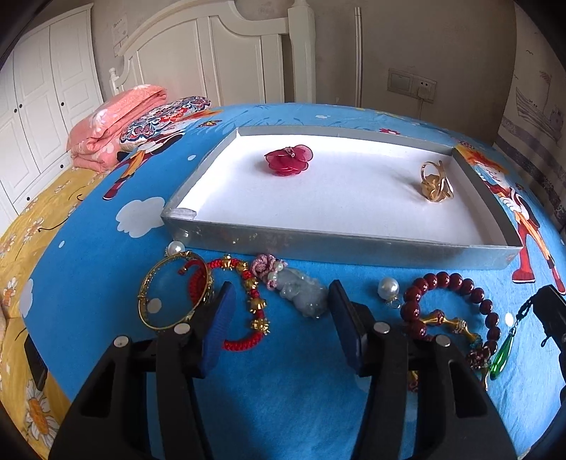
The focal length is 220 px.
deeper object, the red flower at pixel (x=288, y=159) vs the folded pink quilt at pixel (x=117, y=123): the folded pink quilt
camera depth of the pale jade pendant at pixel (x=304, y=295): 11.9 centimetres
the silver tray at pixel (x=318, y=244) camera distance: 13.2 centimetres
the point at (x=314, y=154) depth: 23.9 centimetres
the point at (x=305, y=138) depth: 24.9 centimetres
